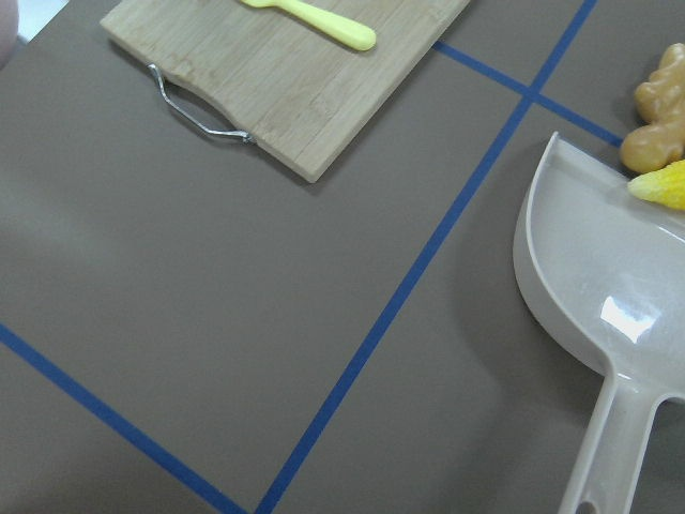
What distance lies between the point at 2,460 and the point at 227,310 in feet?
0.609

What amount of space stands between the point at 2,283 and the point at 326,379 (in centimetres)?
26.1

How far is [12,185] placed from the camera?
15.91 inches

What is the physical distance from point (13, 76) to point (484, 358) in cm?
46.0

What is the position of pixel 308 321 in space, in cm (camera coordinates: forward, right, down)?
(37.4, -2.6, 4.6)

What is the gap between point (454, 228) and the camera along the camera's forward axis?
0.395m

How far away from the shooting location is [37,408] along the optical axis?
0.357 m

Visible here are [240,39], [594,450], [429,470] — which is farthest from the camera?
[240,39]

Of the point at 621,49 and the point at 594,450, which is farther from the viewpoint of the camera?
the point at 621,49

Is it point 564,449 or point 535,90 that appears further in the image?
point 535,90

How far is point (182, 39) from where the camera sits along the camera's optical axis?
0.424m

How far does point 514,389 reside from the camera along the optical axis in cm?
36.0

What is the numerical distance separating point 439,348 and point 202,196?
221mm

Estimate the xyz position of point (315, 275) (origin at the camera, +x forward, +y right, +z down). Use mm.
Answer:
(384, -21, 12)

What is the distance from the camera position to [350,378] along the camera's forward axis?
362 millimetres

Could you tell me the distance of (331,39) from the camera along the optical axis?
423mm

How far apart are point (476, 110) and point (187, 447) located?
34.9 centimetres

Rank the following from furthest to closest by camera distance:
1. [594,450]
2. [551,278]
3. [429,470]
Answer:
[551,278], [429,470], [594,450]

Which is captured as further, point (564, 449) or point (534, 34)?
point (534, 34)

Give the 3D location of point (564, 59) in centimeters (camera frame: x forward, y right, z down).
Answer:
(43.9, 19.6, -17.7)

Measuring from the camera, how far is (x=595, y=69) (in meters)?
0.437

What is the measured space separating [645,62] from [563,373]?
0.948 feet

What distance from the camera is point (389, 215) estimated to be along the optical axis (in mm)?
398
